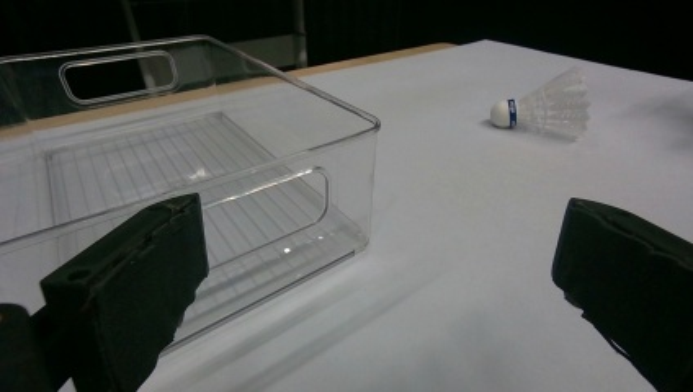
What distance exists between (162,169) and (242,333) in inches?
6.98

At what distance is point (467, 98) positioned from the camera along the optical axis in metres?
0.42

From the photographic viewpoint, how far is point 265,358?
0.16m

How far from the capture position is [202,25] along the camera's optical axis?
5.112 feet

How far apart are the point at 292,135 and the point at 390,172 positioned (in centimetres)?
8.3

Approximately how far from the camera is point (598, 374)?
0.497ft

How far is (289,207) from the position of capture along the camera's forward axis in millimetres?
243

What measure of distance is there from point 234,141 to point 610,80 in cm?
50.2

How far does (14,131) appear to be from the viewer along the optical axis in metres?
0.30

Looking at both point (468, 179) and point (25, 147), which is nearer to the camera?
point (468, 179)

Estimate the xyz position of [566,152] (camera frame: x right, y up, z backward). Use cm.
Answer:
(19.6, 3.9, -31.4)

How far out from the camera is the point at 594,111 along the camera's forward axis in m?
0.39

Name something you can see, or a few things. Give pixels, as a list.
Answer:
- clear plastic bin (246, 163)

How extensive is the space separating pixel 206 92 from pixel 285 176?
0.27 m

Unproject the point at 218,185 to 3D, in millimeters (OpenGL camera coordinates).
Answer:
(-48, 4, -134)

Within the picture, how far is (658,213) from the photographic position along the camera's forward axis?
24.4 centimetres

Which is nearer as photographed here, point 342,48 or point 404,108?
point 404,108

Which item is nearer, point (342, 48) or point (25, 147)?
point (25, 147)
